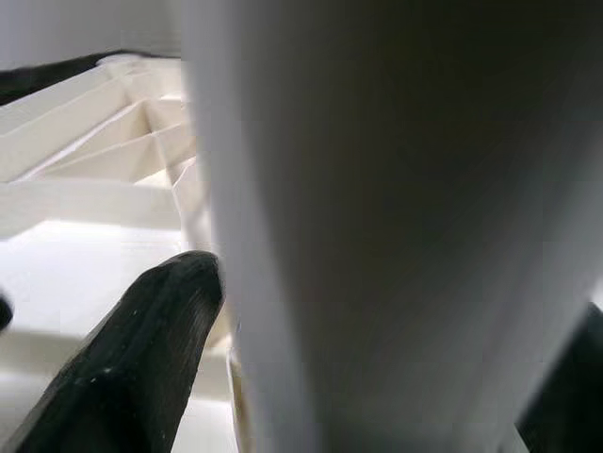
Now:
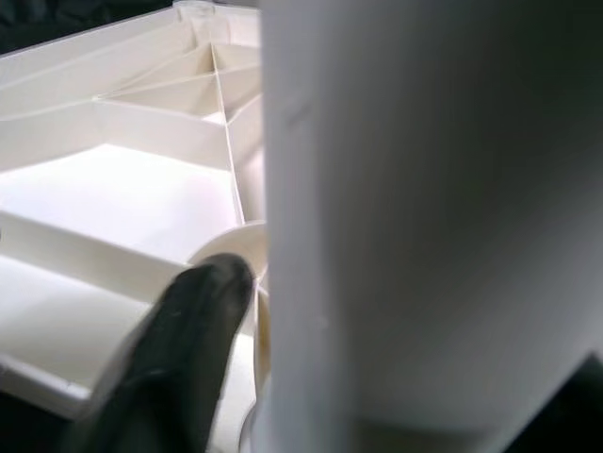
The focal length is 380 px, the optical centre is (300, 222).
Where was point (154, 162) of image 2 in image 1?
[104, 234]
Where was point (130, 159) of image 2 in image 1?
[79, 234]
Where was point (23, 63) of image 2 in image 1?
out of view
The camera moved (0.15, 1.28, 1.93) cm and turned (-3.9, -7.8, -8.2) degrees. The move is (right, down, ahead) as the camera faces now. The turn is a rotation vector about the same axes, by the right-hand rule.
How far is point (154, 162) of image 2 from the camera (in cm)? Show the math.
Match in image 1: (104, 234)
Lens distortion: small
With the camera's turn undone = (104, 234) rotated by (3.9, 7.8, 8.2) degrees = (167, 185)
Shift in y = 185 - 162 = 23 px
Pixels from centre = 185 - 222 = -37 px
Depth = (focal length * move down - pixels from centre * move ahead) / shift = (380 * 1.28 - (-37) * 1.93) / 23 = (486.4 - (-71.41)) / 23 = 557.81 / 23 = 24.3 cm
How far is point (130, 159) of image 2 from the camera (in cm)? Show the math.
Match in image 1: (79, 234)
Lens distortion: small
With the camera's turn undone = (79, 234) rotated by (3.9, 7.8, 8.2) degrees = (145, 182)
Shift in y = 182 - 159 = 23 px
Pixels from centre = 182 - 222 = -40 px
Depth = (focal length * move down - pixels from centre * move ahead) / shift = (380 * 1.28 - (-40) * 1.93) / 23 = (486.4 - (-77.2)) / 23 = 563.6 / 23 = 24.5 cm
